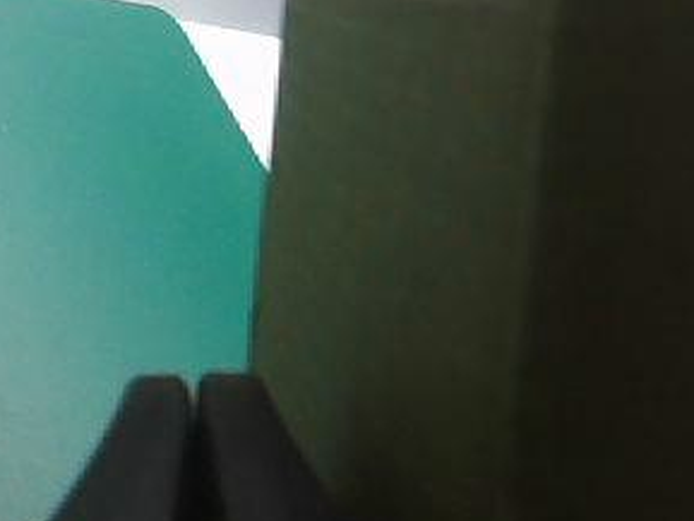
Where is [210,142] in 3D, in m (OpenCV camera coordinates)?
(-0.105, -0.091, 0.911)

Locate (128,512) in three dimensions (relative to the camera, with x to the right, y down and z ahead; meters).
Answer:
(-0.016, 0.019, 0.089)

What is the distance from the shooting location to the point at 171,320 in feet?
2.446

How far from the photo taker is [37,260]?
67.0cm

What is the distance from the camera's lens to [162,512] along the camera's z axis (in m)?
0.090

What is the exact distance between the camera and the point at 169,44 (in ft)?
3.105

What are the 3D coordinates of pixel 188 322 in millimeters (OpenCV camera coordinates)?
(-101, 40, 758)

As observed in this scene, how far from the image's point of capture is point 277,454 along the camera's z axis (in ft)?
0.328

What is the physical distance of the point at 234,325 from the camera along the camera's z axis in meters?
0.800

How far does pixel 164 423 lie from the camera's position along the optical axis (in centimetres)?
10.4

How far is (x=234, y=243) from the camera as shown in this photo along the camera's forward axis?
0.858 metres

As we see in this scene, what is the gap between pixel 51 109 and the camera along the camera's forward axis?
0.761m
